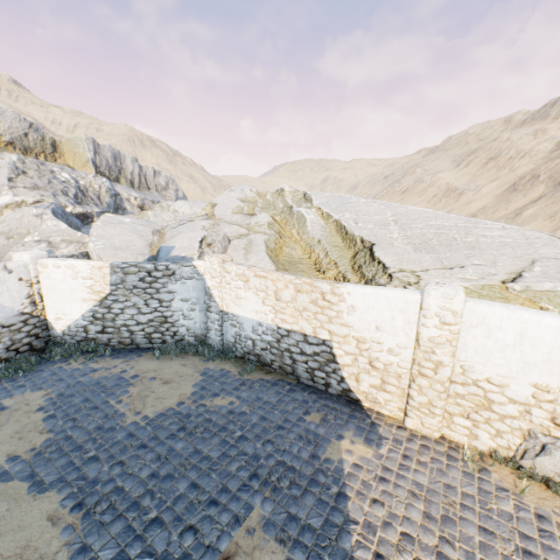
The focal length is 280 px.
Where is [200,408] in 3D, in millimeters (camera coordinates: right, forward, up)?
(-1913, 6766, -3097)

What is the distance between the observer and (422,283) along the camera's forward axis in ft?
26.0

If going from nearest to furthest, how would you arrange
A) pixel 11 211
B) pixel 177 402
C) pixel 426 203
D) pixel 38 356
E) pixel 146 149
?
pixel 177 402 < pixel 38 356 < pixel 11 211 < pixel 426 203 < pixel 146 149

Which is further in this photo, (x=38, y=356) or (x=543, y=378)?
(x=38, y=356)

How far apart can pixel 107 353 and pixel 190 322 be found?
107 inches

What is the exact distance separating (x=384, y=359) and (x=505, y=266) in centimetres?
477

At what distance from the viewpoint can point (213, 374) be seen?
8.14 meters

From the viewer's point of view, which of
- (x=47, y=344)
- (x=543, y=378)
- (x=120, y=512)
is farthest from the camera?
(x=47, y=344)

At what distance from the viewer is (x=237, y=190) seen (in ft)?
68.3

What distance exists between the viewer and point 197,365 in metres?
8.62

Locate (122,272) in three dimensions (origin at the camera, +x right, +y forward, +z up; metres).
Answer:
(-5.09, 9.02, 0.24)

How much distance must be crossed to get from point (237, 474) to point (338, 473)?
1.84 metres

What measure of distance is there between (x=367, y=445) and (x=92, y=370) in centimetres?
775

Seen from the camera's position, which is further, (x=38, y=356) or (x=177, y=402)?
(x=38, y=356)

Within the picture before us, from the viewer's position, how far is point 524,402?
16.8 ft

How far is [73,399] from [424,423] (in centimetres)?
833

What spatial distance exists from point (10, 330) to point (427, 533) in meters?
11.2

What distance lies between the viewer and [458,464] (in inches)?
212

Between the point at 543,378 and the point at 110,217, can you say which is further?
the point at 110,217

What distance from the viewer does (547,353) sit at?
4832 mm

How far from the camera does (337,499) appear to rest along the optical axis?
4680 millimetres

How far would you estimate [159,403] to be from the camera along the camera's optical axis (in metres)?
6.89

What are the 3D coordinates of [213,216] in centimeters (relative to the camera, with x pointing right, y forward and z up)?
(-410, 1736, 393)
